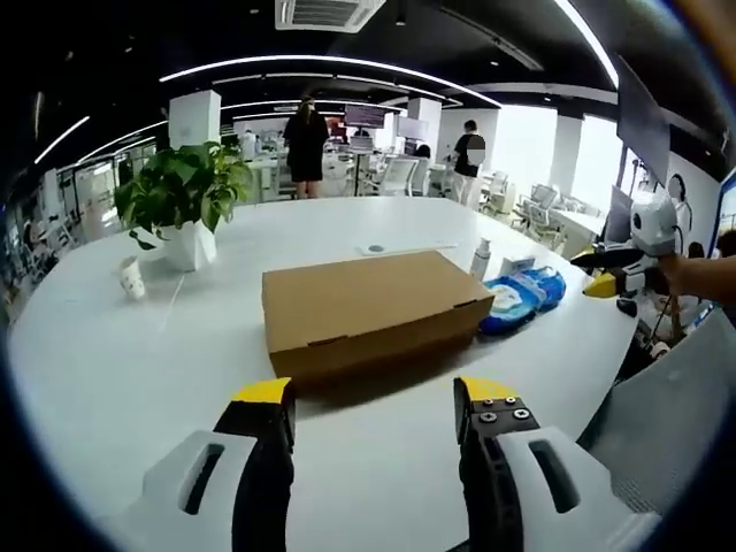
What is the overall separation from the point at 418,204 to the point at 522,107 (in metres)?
5.409

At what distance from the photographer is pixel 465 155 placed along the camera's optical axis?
314.6 cm

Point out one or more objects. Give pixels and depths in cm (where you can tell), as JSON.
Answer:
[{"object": "shoe box", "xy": [374, 313], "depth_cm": 26.9}, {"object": "white counter", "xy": [127, 368]}]

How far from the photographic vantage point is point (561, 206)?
11.019 feet

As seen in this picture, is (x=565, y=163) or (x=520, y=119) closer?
(x=565, y=163)

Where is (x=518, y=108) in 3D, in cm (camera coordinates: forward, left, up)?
(393.3, -326.5, 382.4)

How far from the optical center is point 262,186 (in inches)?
116.76

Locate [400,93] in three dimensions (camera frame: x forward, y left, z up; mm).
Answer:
(5608, -694, 5221)

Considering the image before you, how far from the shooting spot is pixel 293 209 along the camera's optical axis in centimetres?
91.1

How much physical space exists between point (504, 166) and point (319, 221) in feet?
18.087

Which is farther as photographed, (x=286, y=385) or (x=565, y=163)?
(x=565, y=163)

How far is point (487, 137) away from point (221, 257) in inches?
249.27

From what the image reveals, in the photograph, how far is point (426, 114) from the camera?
570.1cm

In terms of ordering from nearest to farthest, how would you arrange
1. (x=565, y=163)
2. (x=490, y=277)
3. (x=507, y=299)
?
(x=507, y=299) < (x=490, y=277) < (x=565, y=163)

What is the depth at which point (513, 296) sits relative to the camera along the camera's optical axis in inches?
16.62

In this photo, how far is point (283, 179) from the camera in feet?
9.167

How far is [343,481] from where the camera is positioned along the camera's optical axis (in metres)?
0.175

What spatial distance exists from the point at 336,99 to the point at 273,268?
23.258 feet
